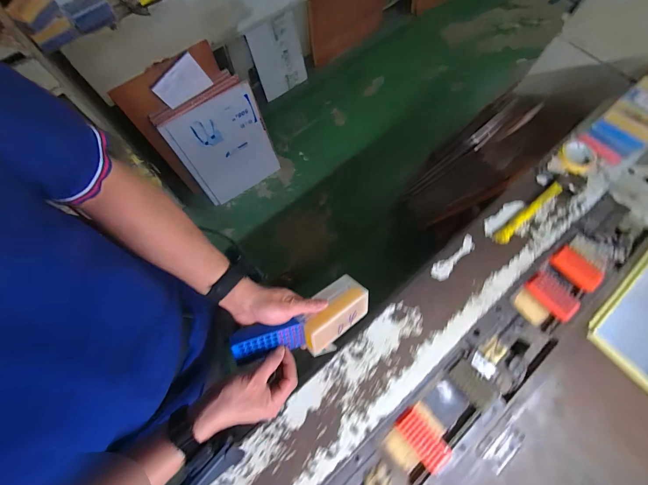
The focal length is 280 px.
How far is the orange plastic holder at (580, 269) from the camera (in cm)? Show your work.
Edges: (555, 253), (599, 286)
Real size ≈ 14.4 cm
Size in pixels = √((599 - 555)² + (286 - 253)²) = 55 px
Distance from the camera = focal length × real size / size in pixels = 280 × 14.4 / 55 = 73.3 cm
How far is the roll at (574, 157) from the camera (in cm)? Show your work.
Edges: (557, 157), (595, 157)
Real size ≈ 10.3 cm
Size in pixels = 595 - 557 = 38 px
Distance from the camera = focal length × real size / size in pixels = 280 × 10.3 / 38 = 75.9 cm
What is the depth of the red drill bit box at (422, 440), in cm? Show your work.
Edges: (403, 411), (444, 465)
Real size ≈ 14.5 cm
Size in pixels = √((444 - 403)² + (465 - 411)²) = 68 px
Distance from the camera = focal length × real size / size in pixels = 280 × 14.5 / 68 = 59.7 cm
